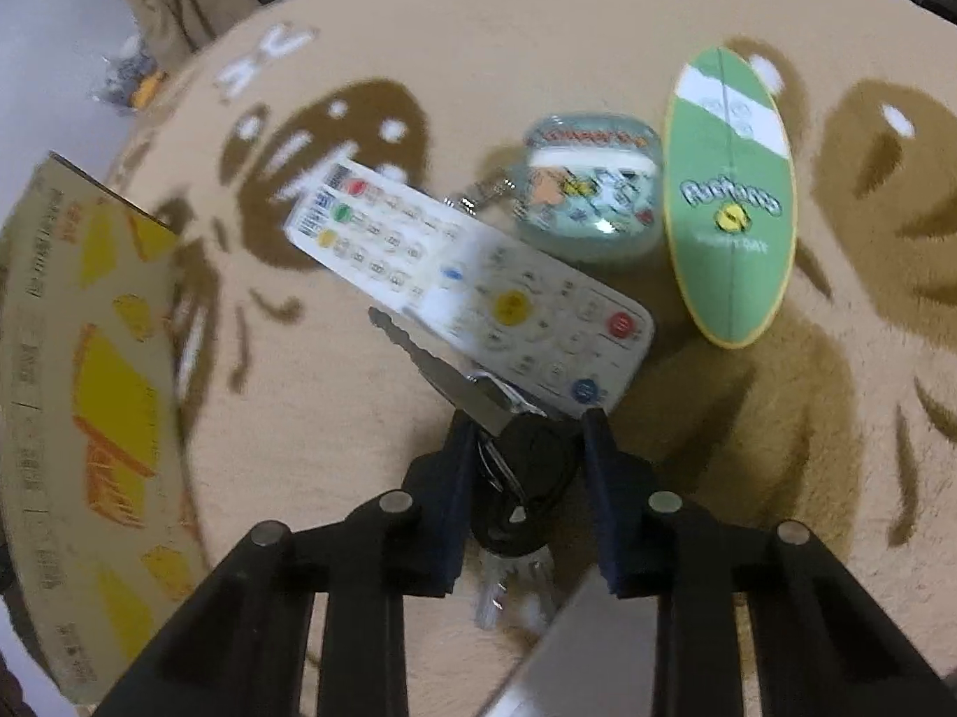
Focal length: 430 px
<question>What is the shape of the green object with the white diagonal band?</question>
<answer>It is an elongated oval.</answer>
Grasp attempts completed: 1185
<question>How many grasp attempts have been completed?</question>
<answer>1185 grasp attempts</answer>
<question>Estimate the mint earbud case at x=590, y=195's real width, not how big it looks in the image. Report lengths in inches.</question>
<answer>2.0in</answer>
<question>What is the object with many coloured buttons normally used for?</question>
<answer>Controlling an electronic device remotely</answer>
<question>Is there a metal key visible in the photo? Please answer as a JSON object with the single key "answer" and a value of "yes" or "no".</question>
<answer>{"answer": "yes"}</answer>
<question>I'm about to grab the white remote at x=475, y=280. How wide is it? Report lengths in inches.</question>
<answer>1.6in</answer>
